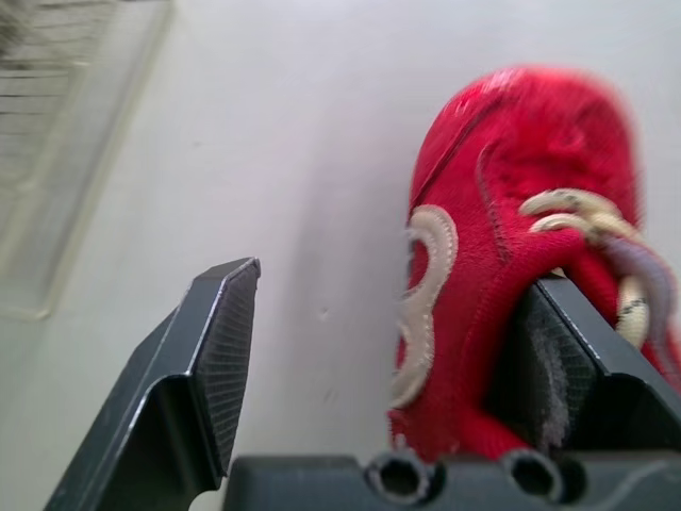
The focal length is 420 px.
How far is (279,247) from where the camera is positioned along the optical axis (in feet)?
0.620

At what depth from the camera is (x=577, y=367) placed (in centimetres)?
6.5

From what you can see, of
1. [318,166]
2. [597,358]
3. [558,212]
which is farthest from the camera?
[318,166]

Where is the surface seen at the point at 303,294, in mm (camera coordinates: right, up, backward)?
(-16, -16, -178)

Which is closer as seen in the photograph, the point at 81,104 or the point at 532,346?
the point at 532,346

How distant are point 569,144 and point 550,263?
4.0cm

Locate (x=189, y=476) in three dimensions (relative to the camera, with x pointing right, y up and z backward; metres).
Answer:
(-0.024, -0.036, -0.067)

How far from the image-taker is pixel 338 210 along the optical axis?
186 mm

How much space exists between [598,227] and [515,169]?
23mm

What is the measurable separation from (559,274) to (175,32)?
270 millimetres

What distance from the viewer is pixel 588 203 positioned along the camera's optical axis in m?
0.089

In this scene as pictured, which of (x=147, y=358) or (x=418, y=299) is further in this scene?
(x=418, y=299)

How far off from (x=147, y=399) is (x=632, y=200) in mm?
115

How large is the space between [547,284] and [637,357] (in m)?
0.018

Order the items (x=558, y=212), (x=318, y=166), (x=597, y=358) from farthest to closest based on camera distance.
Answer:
(x=318, y=166)
(x=558, y=212)
(x=597, y=358)

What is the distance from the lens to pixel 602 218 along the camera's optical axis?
0.282 ft

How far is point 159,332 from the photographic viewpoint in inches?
2.70

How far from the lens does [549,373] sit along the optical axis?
7.1 centimetres

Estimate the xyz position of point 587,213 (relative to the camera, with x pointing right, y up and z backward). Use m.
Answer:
(0.053, 0.009, -0.089)

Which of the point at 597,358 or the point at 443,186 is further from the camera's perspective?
the point at 443,186

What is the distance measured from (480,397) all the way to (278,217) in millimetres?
134

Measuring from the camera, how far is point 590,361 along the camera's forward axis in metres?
0.062

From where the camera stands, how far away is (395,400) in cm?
10.0
